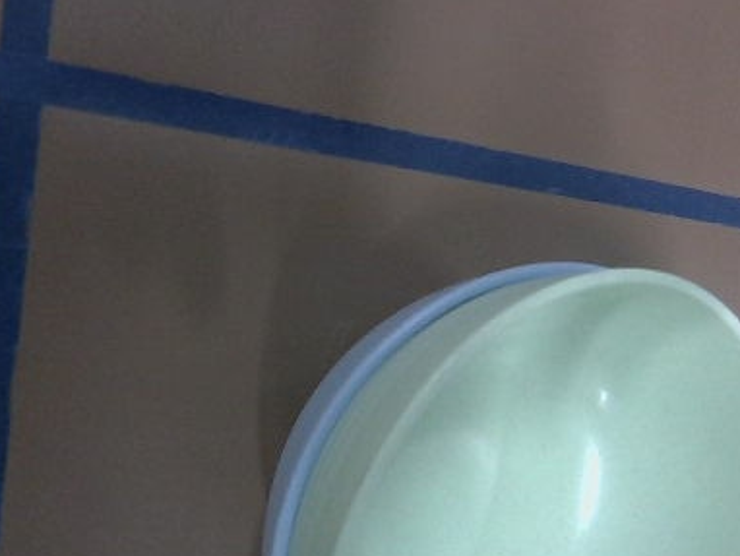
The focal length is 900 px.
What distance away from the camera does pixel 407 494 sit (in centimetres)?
23.8

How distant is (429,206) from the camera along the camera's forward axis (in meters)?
0.246

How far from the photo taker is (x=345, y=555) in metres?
0.165

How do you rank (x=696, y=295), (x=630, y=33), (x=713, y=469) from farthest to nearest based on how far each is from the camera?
(x=630, y=33), (x=713, y=469), (x=696, y=295)

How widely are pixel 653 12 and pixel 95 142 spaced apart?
0.167 metres

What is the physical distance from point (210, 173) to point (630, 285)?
0.340ft

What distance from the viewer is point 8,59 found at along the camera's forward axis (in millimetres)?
204

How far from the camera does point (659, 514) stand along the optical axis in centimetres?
24.2

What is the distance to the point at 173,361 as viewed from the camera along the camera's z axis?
22.2cm

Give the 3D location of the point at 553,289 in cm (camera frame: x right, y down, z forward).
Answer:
(3.8, 0.2, 18.6)

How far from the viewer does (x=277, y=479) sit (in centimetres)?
21.8

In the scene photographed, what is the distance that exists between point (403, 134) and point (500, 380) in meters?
0.071

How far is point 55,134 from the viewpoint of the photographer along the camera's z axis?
209 mm

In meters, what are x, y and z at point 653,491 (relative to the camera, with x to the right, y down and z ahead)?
(0.079, 0.059, 0.243)

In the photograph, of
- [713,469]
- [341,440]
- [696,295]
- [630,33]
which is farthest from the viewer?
[630,33]

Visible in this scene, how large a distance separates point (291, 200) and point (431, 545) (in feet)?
0.330

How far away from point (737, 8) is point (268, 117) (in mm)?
159

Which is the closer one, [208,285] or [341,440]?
[341,440]

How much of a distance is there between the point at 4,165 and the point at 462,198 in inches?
4.54

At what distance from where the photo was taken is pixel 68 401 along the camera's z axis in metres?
0.213

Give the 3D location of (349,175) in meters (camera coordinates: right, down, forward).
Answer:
(-0.005, -0.027, 0.236)

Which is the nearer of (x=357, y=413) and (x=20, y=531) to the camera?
(x=357, y=413)
